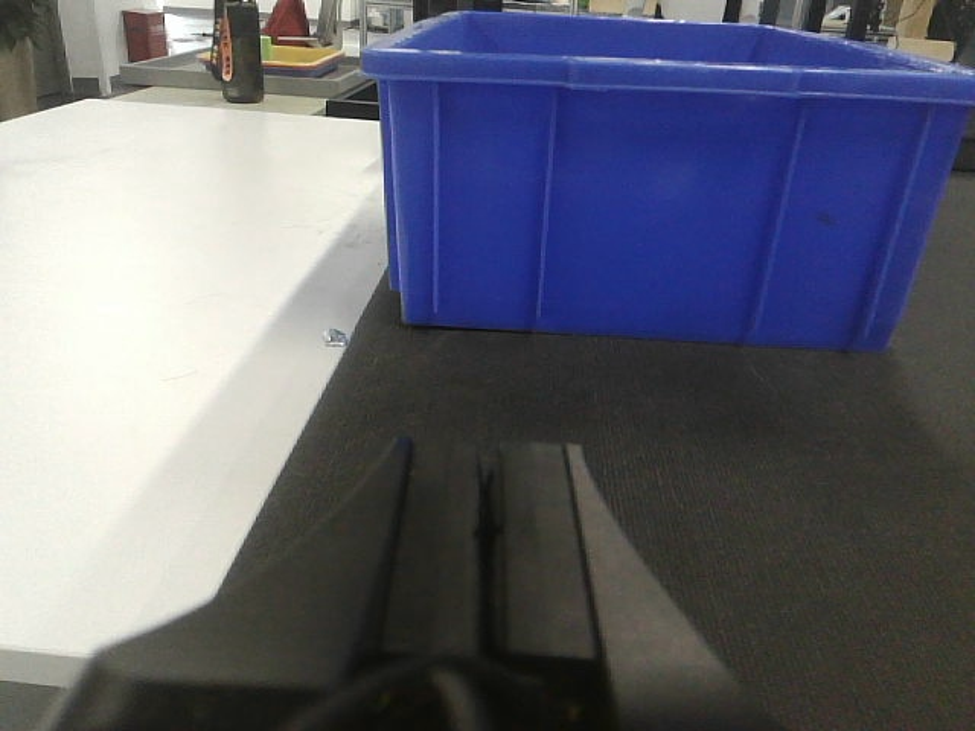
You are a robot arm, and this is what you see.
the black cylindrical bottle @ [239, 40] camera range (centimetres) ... 112.6
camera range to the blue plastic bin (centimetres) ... 44.3
